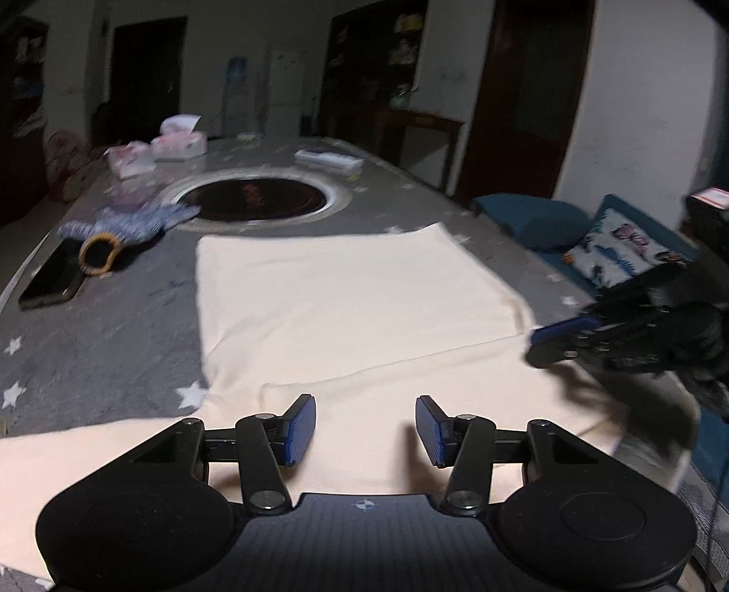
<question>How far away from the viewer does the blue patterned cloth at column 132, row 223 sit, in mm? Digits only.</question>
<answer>314</answer>
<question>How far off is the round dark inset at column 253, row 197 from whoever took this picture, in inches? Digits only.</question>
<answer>18.6</answer>
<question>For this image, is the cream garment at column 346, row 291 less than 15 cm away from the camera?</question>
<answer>No</answer>
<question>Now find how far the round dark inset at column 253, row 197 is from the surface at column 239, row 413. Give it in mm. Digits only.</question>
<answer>403</answer>
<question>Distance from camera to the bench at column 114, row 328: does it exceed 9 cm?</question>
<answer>Yes</answer>
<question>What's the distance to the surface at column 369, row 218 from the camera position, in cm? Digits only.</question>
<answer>44.2</answer>
